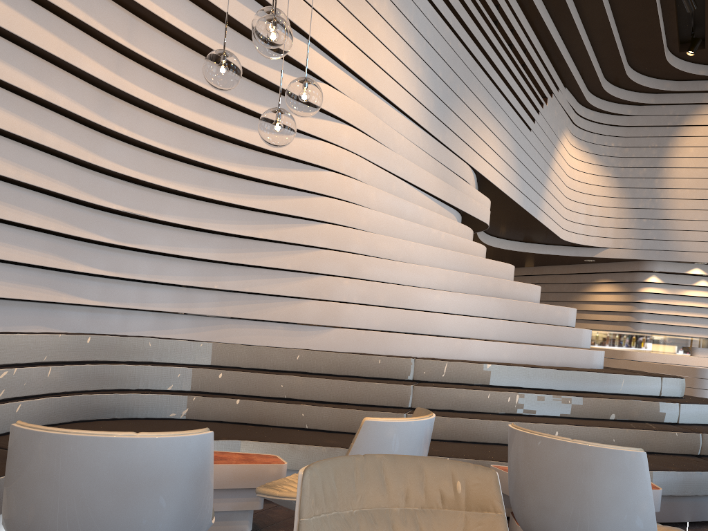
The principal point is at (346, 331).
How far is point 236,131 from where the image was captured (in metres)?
3.68

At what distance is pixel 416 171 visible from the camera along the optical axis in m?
5.21

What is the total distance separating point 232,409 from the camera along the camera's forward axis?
13.3 ft

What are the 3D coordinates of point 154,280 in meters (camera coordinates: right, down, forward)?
(-1.20, -0.32, 3.82)

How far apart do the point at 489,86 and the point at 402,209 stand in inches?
106

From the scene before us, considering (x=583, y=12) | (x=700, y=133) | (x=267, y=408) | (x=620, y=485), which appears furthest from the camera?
(x=700, y=133)

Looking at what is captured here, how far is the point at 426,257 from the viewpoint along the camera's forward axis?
4876 mm

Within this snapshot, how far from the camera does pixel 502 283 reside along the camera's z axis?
5.26m

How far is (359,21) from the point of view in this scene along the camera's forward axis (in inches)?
170

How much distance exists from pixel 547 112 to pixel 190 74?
274 inches

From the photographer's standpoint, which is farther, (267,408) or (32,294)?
(267,408)

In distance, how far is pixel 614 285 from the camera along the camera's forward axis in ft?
37.8

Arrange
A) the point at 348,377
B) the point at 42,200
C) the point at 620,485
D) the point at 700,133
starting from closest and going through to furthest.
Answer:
the point at 620,485 → the point at 42,200 → the point at 348,377 → the point at 700,133

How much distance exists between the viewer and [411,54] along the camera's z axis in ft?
16.5

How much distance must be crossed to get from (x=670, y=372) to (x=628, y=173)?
3607 mm

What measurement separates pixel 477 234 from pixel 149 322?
672 centimetres

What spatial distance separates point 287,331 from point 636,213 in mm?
8755

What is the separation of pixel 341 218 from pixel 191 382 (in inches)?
60.7

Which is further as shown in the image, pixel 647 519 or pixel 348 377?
pixel 348 377

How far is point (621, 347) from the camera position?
1200 centimetres

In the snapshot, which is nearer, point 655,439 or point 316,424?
point 316,424

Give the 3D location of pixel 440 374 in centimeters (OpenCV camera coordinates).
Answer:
(69, 31, 446)

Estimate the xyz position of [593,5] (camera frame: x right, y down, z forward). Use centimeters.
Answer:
(325, -430, 803)
